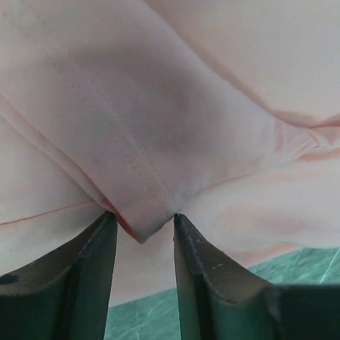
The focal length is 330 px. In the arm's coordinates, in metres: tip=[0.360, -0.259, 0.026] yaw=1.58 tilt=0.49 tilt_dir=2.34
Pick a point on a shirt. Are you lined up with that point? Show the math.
Shirt: at (143, 208)
Spot straight below the gripper: (140, 211)
Error right in the picture ~ 0.001 m
Error up in the picture ~ 0.002 m
Picture right, in the arm's axes = (cos(yaw), sin(yaw)) = (cos(1.58), sin(1.58)) = (-0.009, 1.000)
Picture up, in the arm's axes = (-sin(yaw), cos(yaw)) = (-1.000, -0.009)
Move = error right * picture right + error up * picture up = 0.001 * (-0.009, 1.000) + 0.002 * (-1.000, -0.009) = (-0.002, 0.001) m
Goal = tip + move = (0.360, -0.259) + (-0.002, 0.001) = (0.358, -0.258) m
Distance to move = sqrt((-0.002)**2 + 0.001**2) = 0.002 m
Lined up (within 0.02 m)? 0.002 < 0.02, so yes
